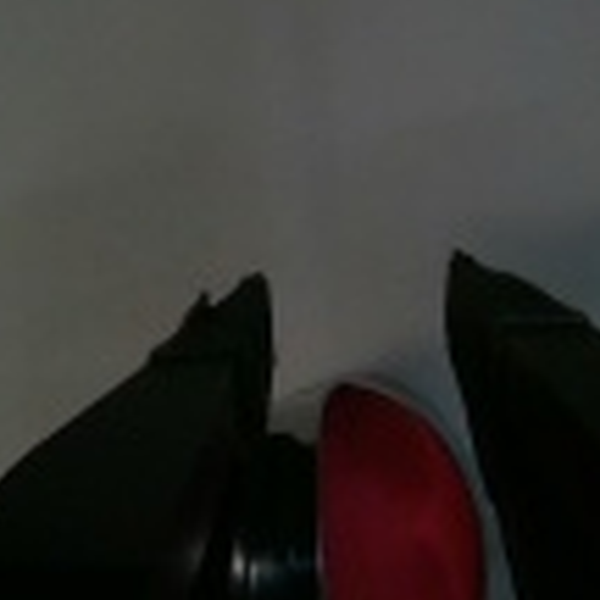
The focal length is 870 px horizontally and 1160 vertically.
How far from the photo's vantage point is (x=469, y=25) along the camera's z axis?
0.18 metres

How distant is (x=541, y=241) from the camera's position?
0.579 feet

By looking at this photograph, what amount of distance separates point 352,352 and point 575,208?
5.1cm

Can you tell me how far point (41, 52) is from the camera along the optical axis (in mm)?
196

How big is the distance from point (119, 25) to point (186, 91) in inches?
0.78

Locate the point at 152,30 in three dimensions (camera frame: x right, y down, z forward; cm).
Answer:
(-3.3, -4.5, 19.1)

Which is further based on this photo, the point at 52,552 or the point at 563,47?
the point at 563,47

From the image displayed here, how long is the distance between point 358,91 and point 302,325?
0.04m

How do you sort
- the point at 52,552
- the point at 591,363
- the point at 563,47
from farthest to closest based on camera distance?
the point at 563,47, the point at 591,363, the point at 52,552

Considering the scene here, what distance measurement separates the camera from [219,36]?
0.618ft

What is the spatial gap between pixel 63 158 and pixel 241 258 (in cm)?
4.5

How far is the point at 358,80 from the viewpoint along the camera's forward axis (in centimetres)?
18.3

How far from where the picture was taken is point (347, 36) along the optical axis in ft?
0.60

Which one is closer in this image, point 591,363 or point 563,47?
point 591,363

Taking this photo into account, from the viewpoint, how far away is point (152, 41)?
0.19 metres

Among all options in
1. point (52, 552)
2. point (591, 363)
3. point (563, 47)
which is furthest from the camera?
point (563, 47)

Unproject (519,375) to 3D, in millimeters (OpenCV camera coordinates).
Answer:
(28, 7, 110)

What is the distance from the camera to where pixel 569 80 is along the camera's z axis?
6.91 inches

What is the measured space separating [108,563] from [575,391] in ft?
0.17

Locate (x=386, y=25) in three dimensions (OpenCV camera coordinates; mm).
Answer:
(18, -44, 182)

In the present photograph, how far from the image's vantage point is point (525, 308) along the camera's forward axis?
121 mm

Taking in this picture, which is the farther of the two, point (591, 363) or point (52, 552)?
point (591, 363)
